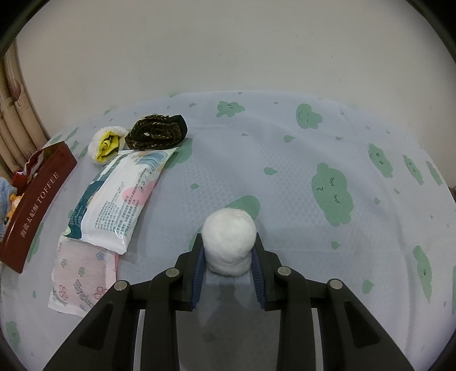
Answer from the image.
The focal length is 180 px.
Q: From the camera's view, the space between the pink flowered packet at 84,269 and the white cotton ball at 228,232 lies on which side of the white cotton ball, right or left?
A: left
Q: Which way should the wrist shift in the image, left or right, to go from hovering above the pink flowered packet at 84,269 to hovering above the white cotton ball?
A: right
